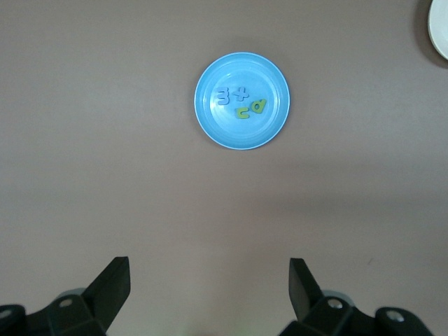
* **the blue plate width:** 19.8 cm
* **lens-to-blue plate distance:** 58.3 cm
